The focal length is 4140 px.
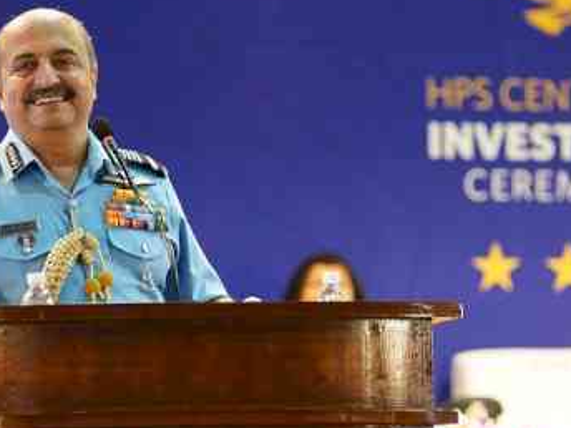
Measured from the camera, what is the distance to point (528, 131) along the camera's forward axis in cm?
1479

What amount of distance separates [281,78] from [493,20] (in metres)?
0.85

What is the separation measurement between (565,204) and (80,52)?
9.32m

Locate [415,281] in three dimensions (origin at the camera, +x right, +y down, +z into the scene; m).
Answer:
(0.46, 0.24, 14.49)

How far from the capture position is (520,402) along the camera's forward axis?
13.4 meters

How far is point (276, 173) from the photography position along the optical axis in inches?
569

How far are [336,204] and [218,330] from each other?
10.1 metres

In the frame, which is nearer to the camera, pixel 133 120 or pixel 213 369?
pixel 213 369

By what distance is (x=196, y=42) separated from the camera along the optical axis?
14329 mm

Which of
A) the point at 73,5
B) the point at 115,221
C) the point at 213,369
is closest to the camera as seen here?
the point at 213,369

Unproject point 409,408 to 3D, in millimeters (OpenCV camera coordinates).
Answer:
(139, 219, 4636)

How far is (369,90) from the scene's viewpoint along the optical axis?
1462 cm

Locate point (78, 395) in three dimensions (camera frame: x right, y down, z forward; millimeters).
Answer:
(-219, 193, 4395)

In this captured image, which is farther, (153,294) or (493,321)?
(493,321)

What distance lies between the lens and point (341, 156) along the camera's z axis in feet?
47.8

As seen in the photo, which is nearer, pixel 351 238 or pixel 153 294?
pixel 153 294

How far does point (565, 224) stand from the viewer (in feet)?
48.6

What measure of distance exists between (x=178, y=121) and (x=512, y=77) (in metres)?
1.29

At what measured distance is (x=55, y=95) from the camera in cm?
553

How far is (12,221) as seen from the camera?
5552 mm

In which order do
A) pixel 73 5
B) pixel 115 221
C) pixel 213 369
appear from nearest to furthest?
pixel 213 369
pixel 115 221
pixel 73 5

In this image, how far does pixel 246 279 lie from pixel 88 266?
8.87 meters

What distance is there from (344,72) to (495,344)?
111cm
